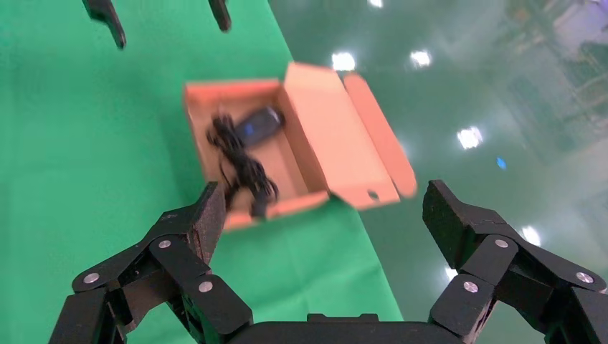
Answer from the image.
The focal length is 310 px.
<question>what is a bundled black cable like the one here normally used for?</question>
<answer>it's normally used to carry power or data between devices.</answer>
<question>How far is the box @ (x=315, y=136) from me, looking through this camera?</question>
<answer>55.7 centimeters.</answer>
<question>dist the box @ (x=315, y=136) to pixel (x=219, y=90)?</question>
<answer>18.3 centimeters.</answer>
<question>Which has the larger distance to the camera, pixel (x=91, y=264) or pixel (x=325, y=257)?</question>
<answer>Pixel (x=325, y=257).</answer>
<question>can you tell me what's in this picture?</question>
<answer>a robot's black gripper is over an open orange-brown box holding a bundled black cable and a dark device, on a green cloth beside a shiny green floor.</answer>
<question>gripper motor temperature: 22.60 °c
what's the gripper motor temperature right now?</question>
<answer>the gripper motor is at 22.60 °c.</answer>
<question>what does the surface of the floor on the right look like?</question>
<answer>it's smooth and glossy, with bright light reflections on it.</answer>
